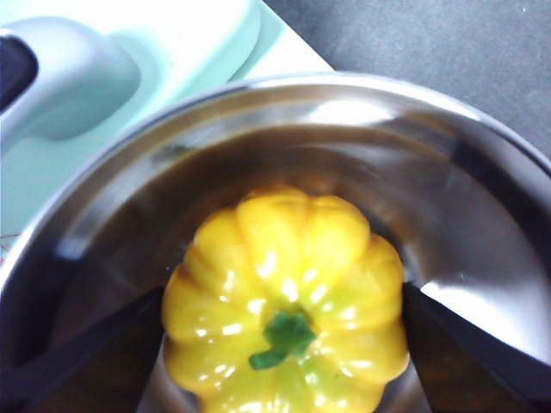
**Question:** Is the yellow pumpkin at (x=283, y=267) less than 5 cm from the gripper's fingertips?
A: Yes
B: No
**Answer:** A

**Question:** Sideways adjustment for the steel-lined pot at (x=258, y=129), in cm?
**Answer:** left 0.7 cm

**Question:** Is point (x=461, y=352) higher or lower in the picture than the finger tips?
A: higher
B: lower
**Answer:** B

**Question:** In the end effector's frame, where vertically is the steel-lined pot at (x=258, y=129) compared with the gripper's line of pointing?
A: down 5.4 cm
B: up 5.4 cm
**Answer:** B

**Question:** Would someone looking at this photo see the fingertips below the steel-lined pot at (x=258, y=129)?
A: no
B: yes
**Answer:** B

